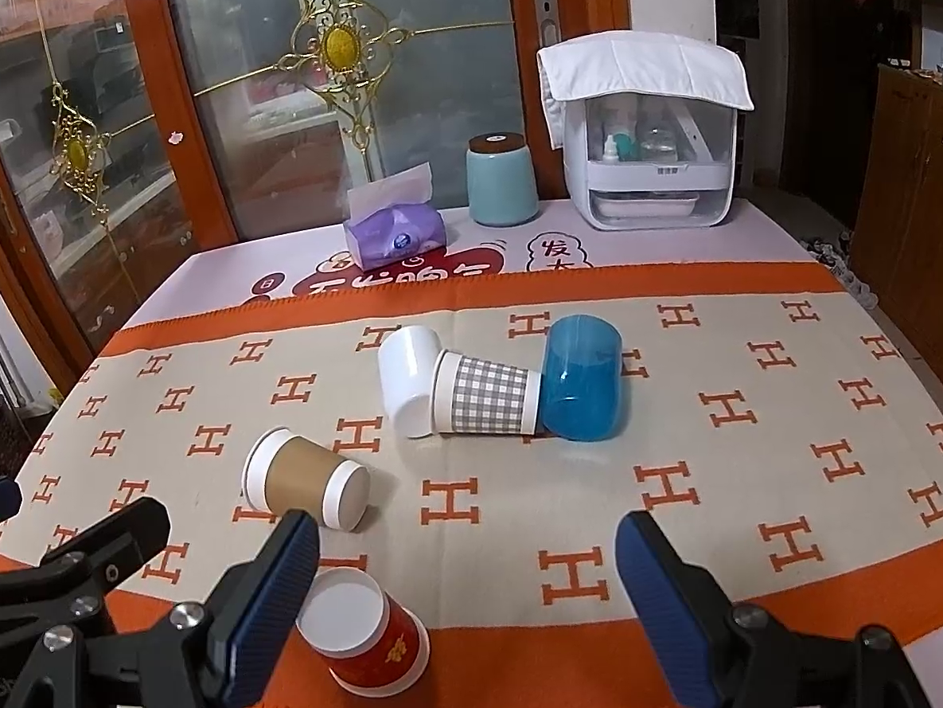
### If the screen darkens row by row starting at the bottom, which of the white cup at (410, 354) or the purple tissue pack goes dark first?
the white cup

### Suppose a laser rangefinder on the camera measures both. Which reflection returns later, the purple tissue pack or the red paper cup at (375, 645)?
the purple tissue pack

